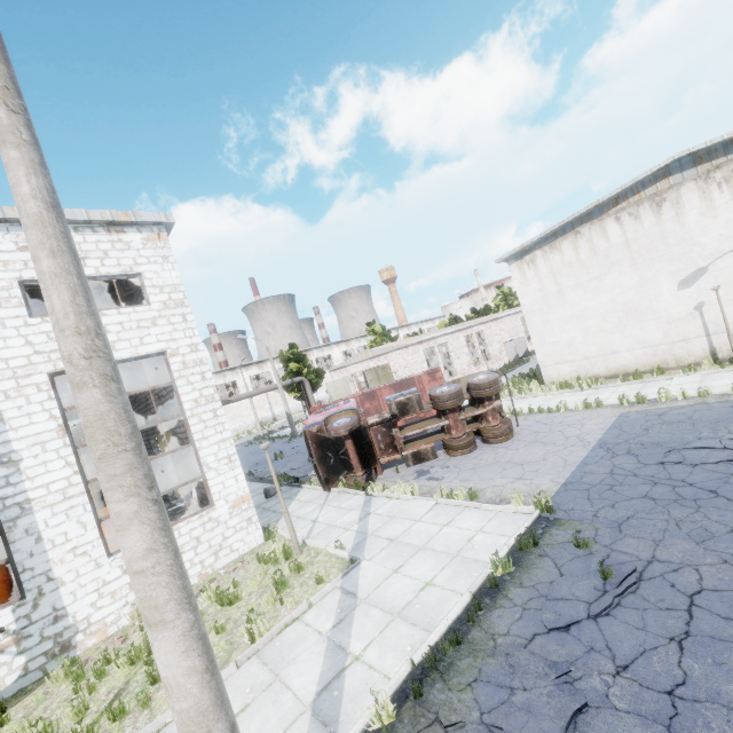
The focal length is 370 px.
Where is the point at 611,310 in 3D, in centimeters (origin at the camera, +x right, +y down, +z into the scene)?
(1231, -280, 1845)

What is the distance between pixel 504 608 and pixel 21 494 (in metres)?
11.0

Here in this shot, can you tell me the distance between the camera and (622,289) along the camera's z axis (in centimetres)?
1789

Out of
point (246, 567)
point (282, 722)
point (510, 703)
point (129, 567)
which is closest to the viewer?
point (129, 567)

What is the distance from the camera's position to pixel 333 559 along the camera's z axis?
380 inches

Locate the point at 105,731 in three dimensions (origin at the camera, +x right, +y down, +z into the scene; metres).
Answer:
(-4.47, 6.26, 6.29)

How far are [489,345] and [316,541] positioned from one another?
30281 mm

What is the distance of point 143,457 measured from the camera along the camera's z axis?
10.5 feet

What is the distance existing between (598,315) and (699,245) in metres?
4.69

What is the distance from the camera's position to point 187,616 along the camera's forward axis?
3105mm

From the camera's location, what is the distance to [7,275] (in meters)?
9.45

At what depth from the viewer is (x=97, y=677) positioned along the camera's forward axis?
761cm

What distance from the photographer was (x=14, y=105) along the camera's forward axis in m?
3.09

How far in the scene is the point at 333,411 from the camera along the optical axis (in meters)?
15.8

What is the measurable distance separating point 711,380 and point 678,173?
885 cm

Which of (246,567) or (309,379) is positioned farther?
(309,379)

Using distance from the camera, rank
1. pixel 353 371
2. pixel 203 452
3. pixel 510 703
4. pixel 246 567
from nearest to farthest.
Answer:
pixel 510 703 < pixel 246 567 < pixel 203 452 < pixel 353 371

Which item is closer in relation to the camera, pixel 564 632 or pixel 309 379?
pixel 564 632

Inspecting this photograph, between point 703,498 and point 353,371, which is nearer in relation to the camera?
point 703,498

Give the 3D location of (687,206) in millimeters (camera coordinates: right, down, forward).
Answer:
(13655, -6791, 15578)

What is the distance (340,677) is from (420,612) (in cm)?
173

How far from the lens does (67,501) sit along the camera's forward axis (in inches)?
368

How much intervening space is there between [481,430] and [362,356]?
2031 centimetres
